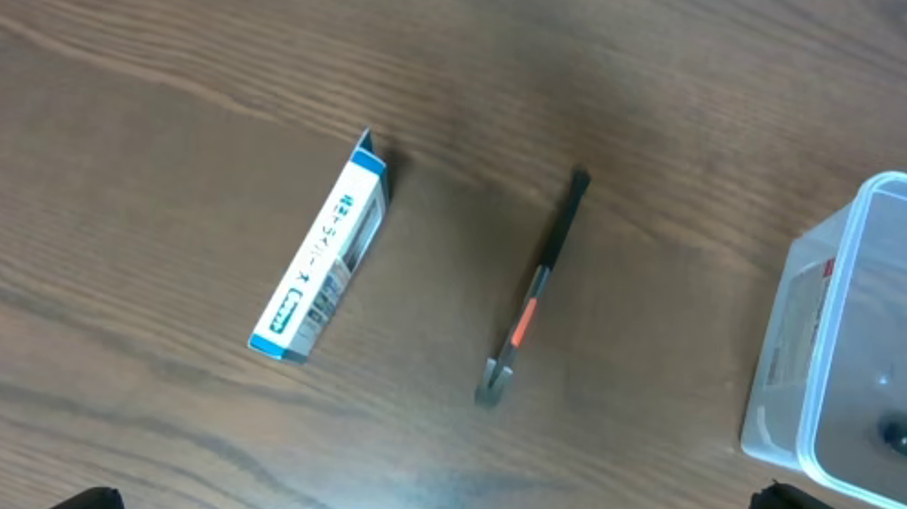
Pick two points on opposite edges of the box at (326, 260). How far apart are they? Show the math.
Real span ≈ 13.2 cm
Edge pixels: (273, 357), (382, 162)
Apparent span = sqrt((382 - 273)^2 + (357 - 162)^2) = 223 px
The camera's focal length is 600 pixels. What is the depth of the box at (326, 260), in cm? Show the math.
Distance = focal length * real span / apparent span = 600 * 13.2 / 223 = 35.5 cm
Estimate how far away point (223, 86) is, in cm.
45.3
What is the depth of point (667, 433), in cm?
40.4
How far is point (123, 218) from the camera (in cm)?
43.1
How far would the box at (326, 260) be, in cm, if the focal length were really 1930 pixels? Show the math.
Distance = focal length * real span / apparent span = 1930 * 13.2 / 223 = 114.2 cm
